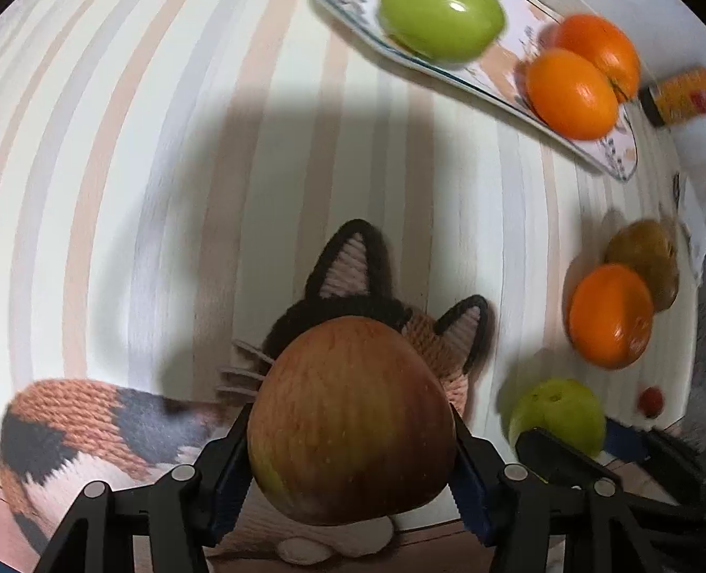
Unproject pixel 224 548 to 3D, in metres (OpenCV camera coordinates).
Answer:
(-0.061, 0.122, 0.106)

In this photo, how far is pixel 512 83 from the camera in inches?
6.24

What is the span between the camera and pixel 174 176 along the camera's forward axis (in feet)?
0.369

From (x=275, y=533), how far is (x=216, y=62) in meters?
0.224

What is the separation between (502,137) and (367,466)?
0.590 ft

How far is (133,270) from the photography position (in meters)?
0.106

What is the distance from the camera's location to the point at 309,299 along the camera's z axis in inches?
4.94

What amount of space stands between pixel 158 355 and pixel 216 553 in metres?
0.100

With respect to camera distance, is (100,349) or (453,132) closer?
(100,349)

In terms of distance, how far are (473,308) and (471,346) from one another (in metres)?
0.018

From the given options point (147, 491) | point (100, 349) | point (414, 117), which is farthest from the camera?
point (414, 117)

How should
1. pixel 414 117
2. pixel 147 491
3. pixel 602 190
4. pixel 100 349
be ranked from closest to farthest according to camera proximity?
pixel 147 491, pixel 100 349, pixel 414 117, pixel 602 190

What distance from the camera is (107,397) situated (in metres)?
0.099

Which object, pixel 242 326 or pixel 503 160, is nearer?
pixel 242 326

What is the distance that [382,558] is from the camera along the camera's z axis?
128 mm

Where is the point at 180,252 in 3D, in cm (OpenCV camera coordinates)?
(-6.6, -1.5, 11.2)

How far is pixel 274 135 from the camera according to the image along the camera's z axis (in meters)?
0.125

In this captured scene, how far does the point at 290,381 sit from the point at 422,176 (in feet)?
0.363

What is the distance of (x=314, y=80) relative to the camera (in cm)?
13.1

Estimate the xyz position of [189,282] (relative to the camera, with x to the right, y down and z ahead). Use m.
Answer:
(-0.062, -0.003, 0.113)

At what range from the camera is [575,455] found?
0.300 feet

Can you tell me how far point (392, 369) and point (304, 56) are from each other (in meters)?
0.149

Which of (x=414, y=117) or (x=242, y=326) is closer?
(x=242, y=326)
